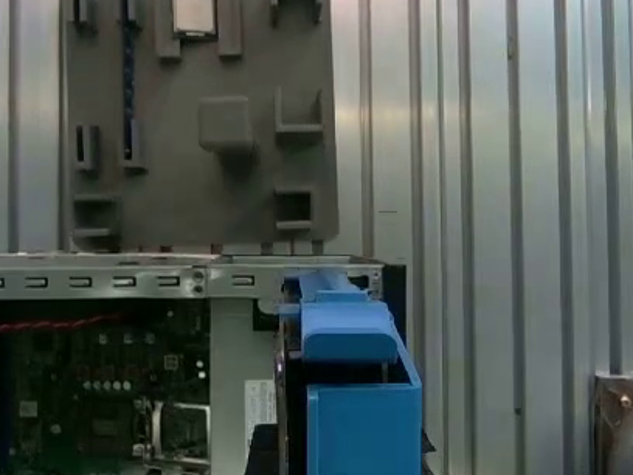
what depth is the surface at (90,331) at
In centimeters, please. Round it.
46

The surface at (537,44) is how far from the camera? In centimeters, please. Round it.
50

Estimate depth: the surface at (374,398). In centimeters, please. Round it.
11

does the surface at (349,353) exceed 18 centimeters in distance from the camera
No.

